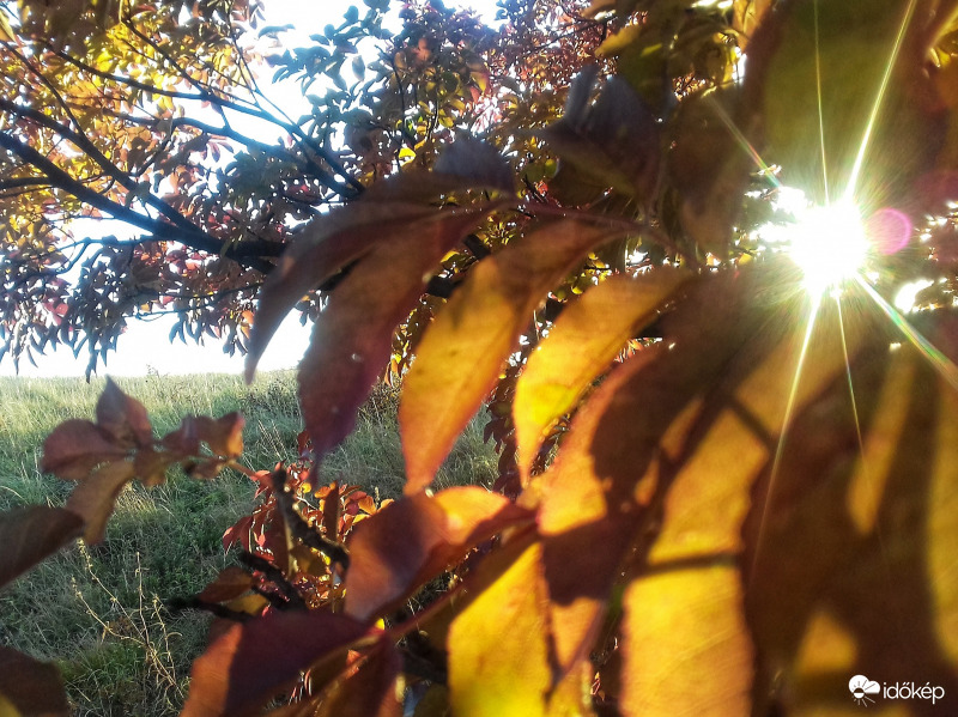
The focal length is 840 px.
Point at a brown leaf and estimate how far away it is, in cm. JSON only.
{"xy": [479, 340], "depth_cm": 21.4}
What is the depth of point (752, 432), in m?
0.176
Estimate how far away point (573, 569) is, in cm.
17.7
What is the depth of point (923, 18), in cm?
19.7
